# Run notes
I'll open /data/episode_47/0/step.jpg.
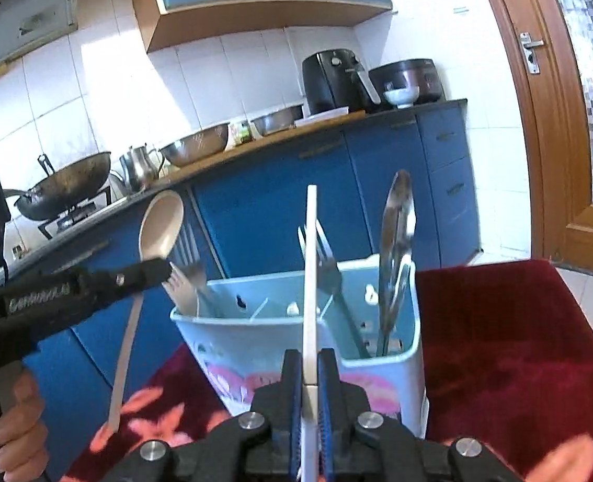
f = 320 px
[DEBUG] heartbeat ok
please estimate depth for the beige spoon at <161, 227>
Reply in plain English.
It's 22.4 cm away.
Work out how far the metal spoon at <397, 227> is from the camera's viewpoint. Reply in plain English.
Around 21.1 cm.
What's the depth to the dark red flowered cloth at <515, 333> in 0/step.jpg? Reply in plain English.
Roughly 28.0 cm.
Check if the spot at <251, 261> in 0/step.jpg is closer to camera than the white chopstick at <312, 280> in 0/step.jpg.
No
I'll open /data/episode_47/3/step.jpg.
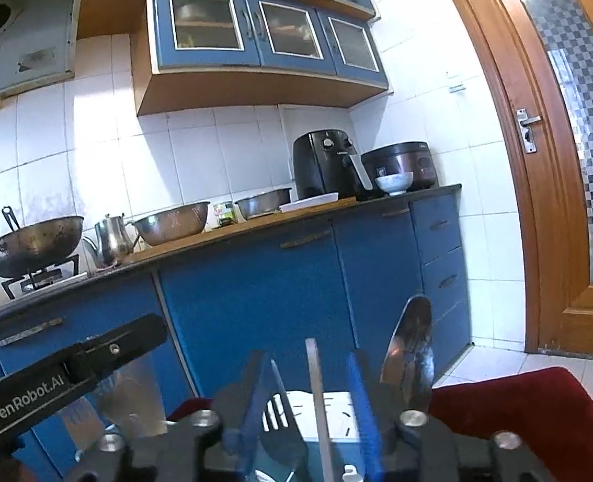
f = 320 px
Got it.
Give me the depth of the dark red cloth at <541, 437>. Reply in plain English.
Around 19.3 cm.
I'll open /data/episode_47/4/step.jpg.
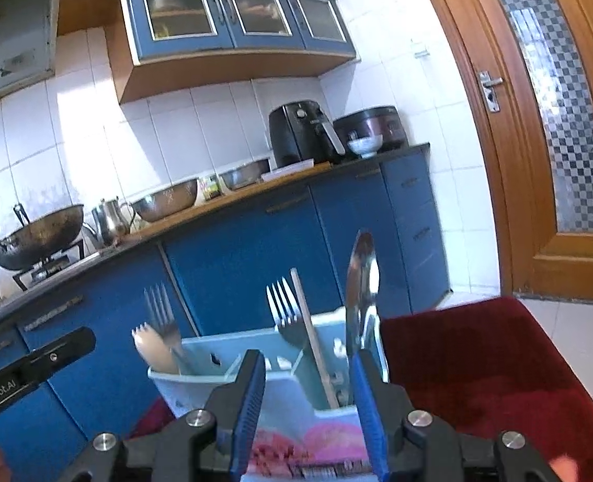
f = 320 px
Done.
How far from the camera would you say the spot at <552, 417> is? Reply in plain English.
I'd estimate 19.1 cm.
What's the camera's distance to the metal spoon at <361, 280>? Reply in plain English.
It's about 22.5 cm away.
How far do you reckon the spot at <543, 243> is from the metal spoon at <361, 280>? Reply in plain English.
Looks like 137.8 cm.
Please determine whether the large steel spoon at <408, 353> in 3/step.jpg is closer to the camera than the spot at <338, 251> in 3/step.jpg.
Yes
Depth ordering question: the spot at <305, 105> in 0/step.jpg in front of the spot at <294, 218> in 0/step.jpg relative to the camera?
No
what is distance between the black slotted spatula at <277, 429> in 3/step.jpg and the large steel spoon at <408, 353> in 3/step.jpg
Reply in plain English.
Approximately 7.2 cm.
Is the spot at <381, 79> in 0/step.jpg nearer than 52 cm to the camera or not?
No
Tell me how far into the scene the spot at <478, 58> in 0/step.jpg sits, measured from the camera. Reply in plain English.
Estimated at 108.8 cm.
